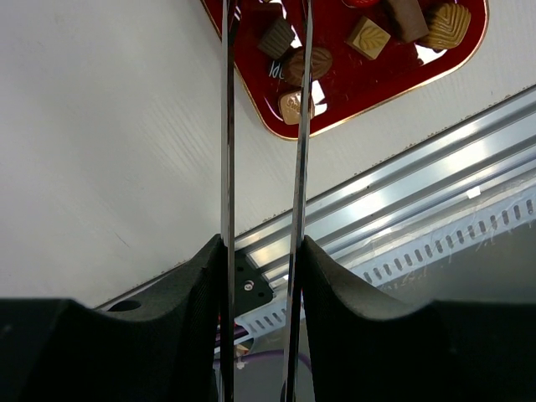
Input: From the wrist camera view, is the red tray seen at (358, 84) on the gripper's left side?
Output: Nope
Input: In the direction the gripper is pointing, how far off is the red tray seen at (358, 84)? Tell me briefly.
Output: 5.7 in.
